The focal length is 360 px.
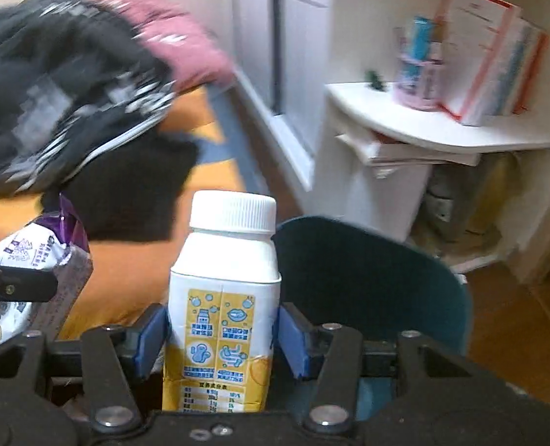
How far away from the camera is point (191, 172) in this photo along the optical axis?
0.534 m

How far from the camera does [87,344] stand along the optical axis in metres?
0.078

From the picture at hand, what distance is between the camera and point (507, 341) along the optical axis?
30.48 inches

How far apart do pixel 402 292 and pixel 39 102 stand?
2.039ft

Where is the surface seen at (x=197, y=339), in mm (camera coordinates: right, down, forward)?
(-26, 40, 120)

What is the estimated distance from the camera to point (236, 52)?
1640 millimetres

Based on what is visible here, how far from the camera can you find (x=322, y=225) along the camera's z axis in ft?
1.321

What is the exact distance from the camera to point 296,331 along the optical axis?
109 mm

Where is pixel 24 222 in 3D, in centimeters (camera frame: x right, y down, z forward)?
(-37.4, -0.1, 45.6)

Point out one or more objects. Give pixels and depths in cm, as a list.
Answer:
- bottle (224, 300): 12.0 cm
- bin (378, 284): 42.3 cm

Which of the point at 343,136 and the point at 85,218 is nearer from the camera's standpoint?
the point at 85,218

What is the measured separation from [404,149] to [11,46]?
755 millimetres

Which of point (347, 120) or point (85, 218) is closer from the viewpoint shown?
point (85, 218)

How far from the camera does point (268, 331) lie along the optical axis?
123 mm

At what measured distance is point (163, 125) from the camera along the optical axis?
621 millimetres

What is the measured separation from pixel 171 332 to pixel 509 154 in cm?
93.0

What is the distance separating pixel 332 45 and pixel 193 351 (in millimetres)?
716

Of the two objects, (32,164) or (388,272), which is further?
(32,164)
